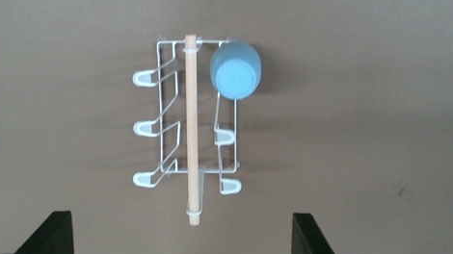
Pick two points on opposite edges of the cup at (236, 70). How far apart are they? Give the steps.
Actual size ≈ 6.6 cm
Edges: (210, 70), (261, 70)
Size in pixels = 261 - 210 = 51 px
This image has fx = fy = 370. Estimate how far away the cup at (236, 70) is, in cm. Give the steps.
Distance from the camera = focal length * actual size / size in pixels = 370 * 6.6 / 51 = 47.9 cm
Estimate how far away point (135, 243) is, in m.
0.702
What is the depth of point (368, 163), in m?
0.657
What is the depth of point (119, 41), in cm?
63.5
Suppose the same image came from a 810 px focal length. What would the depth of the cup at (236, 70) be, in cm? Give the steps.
Distance from the camera = focal length * actual size / size in pixels = 810 * 6.6 / 51 = 104.8 cm
